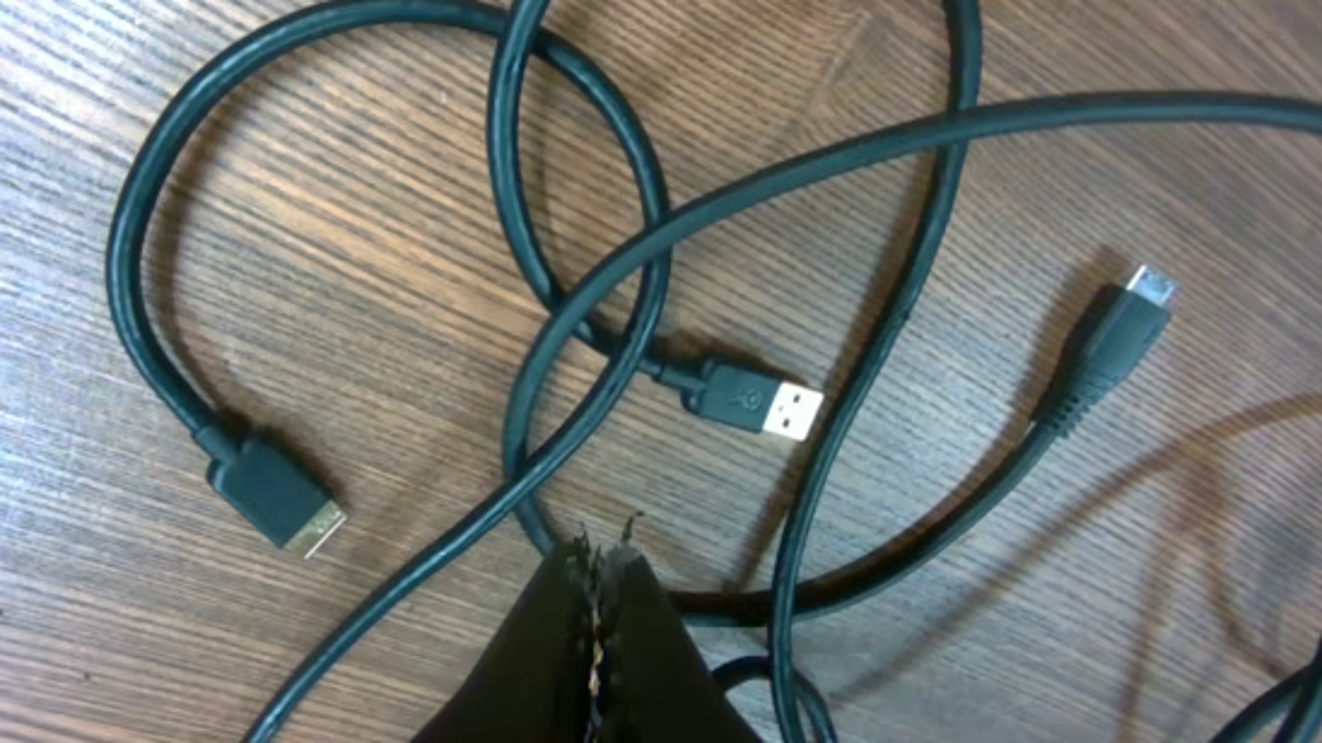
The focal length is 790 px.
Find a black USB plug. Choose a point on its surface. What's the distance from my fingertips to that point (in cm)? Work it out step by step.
Where the fingertips would meet: at (597, 587), depth ≈ 9.5 cm
Black USB plug: at (256, 476), depth ≈ 15.4 cm
Forward = object depth − fingertip depth = 15.4 − 9.5 = 5.9 cm
Right of the fingertips ≈ -6.8 cm
Down from the fingertips ≈ -0.1 cm
Distance = √(forward² + right² + down²) = √(5.9² + (-6.8)² + (-0.1)²) = 9.0 cm
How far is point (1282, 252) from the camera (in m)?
0.196
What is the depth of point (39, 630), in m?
0.164
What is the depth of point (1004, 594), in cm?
21.3
